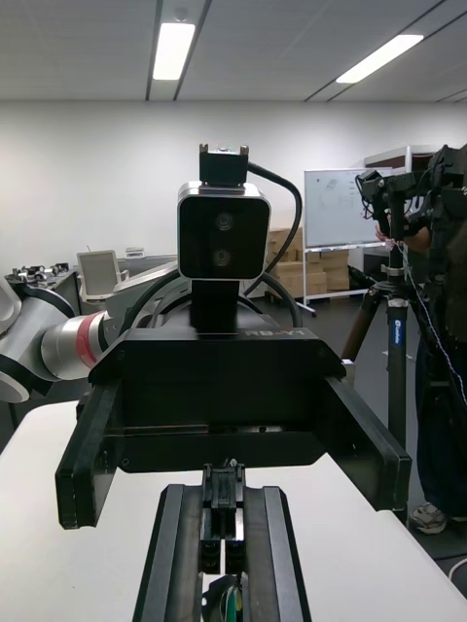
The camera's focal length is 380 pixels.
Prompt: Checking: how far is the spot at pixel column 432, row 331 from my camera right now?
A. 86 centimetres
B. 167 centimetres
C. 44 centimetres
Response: A. 86 centimetres

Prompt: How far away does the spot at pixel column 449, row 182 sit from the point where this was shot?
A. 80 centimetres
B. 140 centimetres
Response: A. 80 centimetres

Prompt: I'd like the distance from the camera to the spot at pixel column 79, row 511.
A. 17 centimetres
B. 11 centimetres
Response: B. 11 centimetres

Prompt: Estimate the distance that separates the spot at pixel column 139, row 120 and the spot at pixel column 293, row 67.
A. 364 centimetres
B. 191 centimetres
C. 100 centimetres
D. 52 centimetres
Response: B. 191 centimetres

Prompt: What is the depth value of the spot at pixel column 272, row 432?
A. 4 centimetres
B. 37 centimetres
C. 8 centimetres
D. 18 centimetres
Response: D. 18 centimetres

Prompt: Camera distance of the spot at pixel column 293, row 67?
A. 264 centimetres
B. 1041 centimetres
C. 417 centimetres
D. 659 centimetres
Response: C. 417 centimetres

